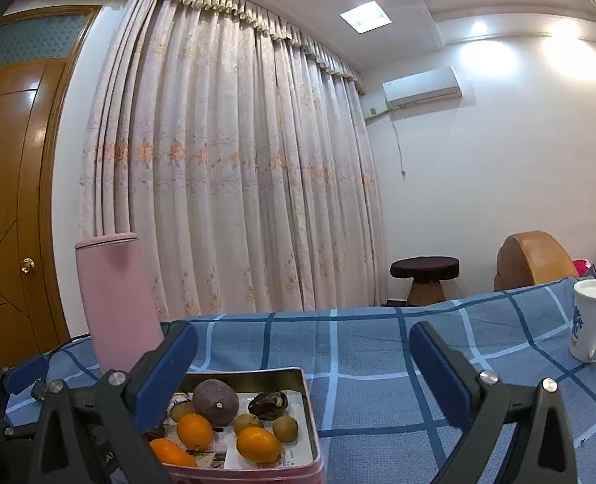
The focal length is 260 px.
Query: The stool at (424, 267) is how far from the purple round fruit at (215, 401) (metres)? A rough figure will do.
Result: 2.0 meters
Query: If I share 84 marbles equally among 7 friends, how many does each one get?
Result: Each friend gets 12 marbles.
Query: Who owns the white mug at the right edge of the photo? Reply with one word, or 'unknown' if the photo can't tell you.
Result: unknown
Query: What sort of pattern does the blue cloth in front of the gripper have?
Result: It has a plaid pattern of crossing light and dark stripes.
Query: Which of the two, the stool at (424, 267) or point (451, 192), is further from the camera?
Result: point (451, 192)
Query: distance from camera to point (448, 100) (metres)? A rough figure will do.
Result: 2.0 meters
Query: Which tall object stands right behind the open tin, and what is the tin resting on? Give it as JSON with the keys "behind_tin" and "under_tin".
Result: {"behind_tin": "pink cylinder", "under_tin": "blue checked cloth"}
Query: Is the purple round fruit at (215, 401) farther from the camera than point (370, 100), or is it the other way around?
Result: point (370, 100)
